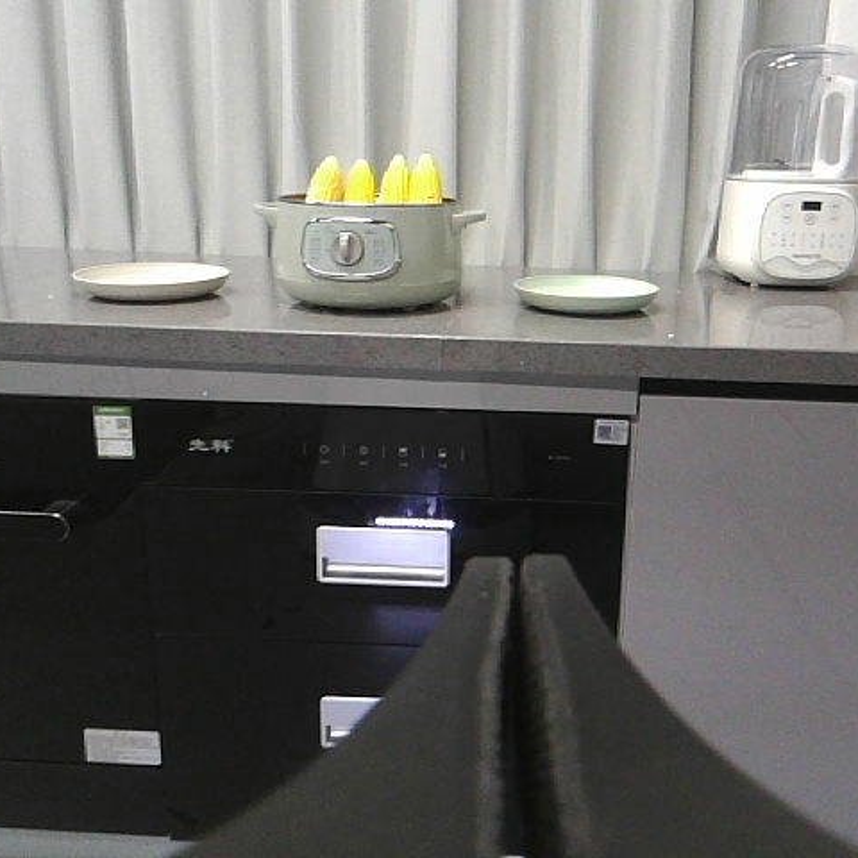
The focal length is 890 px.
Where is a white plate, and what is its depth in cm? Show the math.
Location: (578, 299)
Edge pixels: (519, 294), (655, 294)
Span in the image = 655 - 519 = 136 px
True span ≈ 17.7 cm
Distance from the camera = focal length * true span / span in the image = 890 * 17.7 / 136 = 115.8 cm
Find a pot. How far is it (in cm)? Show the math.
Location: (344, 254)
Edge pixels: (272, 250), (460, 256)
Span in the image = sqrt((460 - 272)^2 + (256 - 250)^2) = 188 px
True span ≈ 23.8 cm
Distance from the camera = focal length * true span / span in the image = 890 * 23.8 / 188 = 112.7 cm
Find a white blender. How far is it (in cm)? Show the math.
Location: (792, 188)
Edge pixels: (783, 285), (800, 46)
Span in the image = sqrt((800 - 783)^2 + (285 - 46)^2) = 240 px
True span ≈ 36.3 cm
Distance from the camera = focal length * true span / span in the image = 890 * 36.3 / 240 = 134.6 cm
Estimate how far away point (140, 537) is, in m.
1.096
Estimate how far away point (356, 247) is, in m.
1.063
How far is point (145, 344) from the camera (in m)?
1.020
